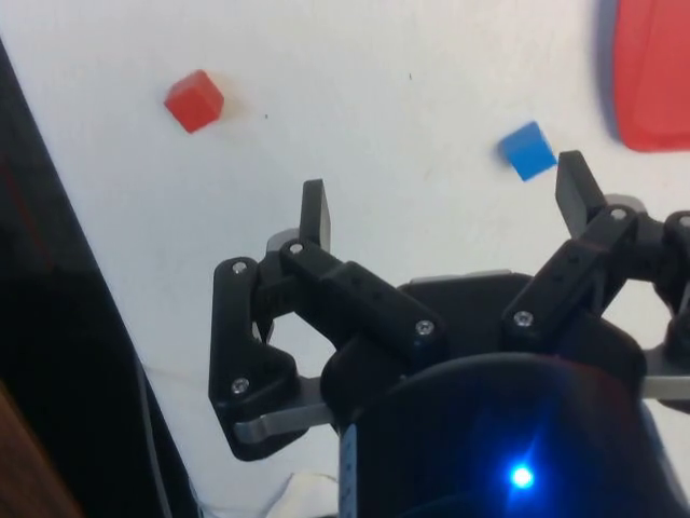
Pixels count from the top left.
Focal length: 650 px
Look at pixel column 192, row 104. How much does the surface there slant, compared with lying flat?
1°
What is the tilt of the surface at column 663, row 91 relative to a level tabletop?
3°
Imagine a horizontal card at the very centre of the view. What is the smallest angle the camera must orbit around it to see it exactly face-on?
39°
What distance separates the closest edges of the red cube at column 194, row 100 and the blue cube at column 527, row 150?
21.3 cm
